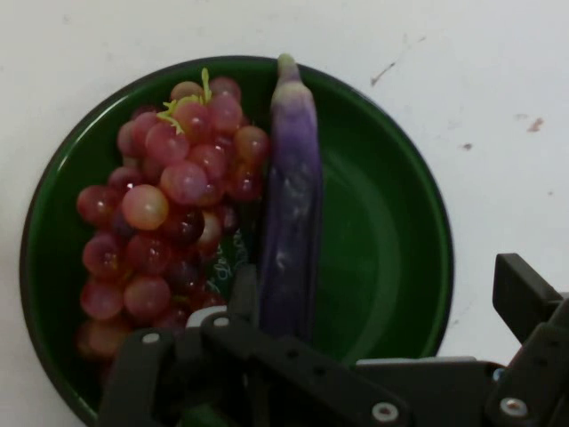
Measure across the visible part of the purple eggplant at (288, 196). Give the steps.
Real span ≈ 2.9 cm
Endpoints: (266, 195), (322, 199)
Span in pixels = √((322 - 266)² + (199 - 195)²) = 56 px
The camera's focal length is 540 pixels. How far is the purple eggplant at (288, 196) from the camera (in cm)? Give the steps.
Depth = focal length · real span / span in pixels = 540 · 2.9 / 56 = 28.0 cm
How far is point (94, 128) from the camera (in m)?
0.290
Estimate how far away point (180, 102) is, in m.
0.274
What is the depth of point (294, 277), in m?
0.258
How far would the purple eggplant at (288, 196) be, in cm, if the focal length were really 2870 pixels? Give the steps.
Depth = focal length · real span / span in pixels = 2870 · 2.9 / 56 = 148.6 cm
